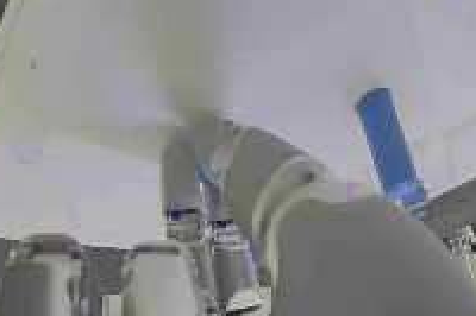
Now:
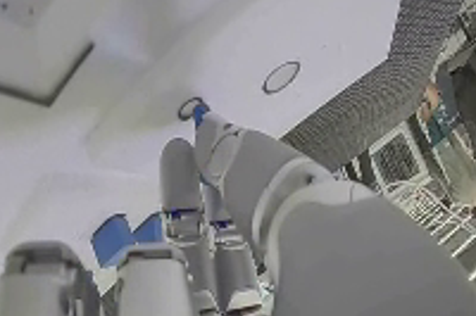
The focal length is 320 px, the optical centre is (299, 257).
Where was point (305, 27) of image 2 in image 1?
out of view
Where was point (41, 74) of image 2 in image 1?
out of view
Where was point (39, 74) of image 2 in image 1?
out of view
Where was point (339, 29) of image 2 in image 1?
out of view
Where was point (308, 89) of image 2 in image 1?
out of view
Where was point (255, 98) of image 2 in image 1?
out of view
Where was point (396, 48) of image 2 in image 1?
out of view
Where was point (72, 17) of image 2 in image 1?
out of view
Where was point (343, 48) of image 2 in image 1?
out of view
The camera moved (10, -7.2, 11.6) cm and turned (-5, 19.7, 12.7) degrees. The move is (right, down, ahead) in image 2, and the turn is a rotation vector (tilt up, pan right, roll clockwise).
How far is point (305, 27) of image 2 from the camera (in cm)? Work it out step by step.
Match in image 1: out of view, so can't triangulate
Depth ~ 13.5 cm
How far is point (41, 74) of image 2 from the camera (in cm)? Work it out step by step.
Match in image 1: out of view, so can't triangulate
Depth ~ 5.3 cm
